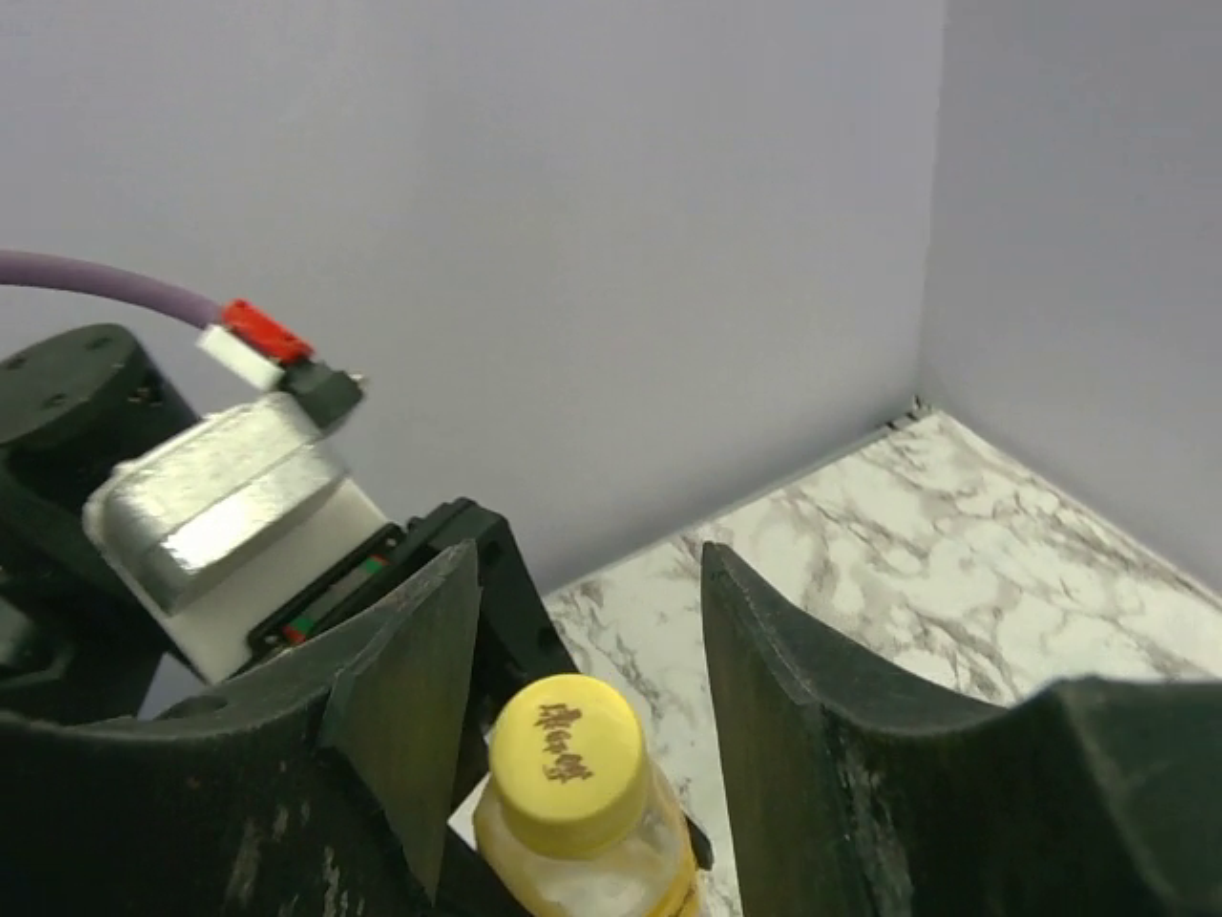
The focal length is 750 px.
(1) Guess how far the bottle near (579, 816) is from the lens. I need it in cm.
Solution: 13.8 centimeters
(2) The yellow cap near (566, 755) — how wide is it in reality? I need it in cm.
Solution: 3.0 centimeters
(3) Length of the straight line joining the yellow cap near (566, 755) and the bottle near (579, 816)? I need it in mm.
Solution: 11 millimeters
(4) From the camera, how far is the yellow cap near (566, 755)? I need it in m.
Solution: 0.143 meters
